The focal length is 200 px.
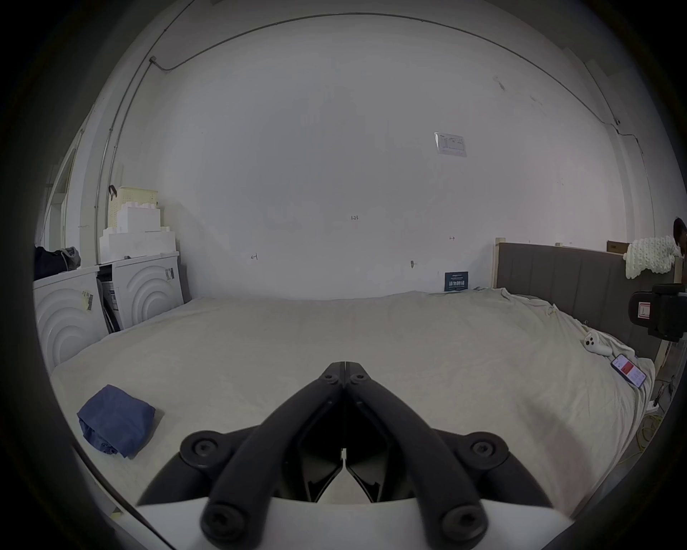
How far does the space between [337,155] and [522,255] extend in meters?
1.198

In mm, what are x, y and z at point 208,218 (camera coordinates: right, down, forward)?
(-939, -393, 1171)

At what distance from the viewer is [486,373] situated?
0.386m

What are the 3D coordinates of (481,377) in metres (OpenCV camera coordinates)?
(0.331, 0.246, 0.376)

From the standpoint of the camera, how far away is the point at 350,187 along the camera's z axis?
3.656ft

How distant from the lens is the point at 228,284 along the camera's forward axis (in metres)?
1.243

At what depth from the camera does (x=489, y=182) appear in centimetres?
106.0

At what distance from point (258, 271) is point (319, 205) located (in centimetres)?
56.0

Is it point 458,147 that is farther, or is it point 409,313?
point 458,147

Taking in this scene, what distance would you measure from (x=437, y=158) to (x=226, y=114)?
152.9 cm

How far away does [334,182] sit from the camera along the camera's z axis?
1111 millimetres

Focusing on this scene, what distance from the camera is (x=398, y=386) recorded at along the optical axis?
40.1 cm

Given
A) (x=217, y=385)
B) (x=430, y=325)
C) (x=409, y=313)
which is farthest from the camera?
(x=409, y=313)

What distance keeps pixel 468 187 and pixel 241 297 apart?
1.628 m

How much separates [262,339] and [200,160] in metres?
1.392

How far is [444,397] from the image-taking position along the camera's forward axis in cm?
34.5

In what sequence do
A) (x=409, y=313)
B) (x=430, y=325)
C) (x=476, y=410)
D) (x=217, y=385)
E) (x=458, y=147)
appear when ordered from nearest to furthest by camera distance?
(x=476, y=410) → (x=217, y=385) → (x=430, y=325) → (x=409, y=313) → (x=458, y=147)

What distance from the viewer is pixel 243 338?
0.639 metres

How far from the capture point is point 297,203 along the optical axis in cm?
114.0

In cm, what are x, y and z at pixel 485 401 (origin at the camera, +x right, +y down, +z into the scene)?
(29.6, 26.3, 30.2)

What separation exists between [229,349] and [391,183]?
1153 mm

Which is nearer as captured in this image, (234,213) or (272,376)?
(272,376)
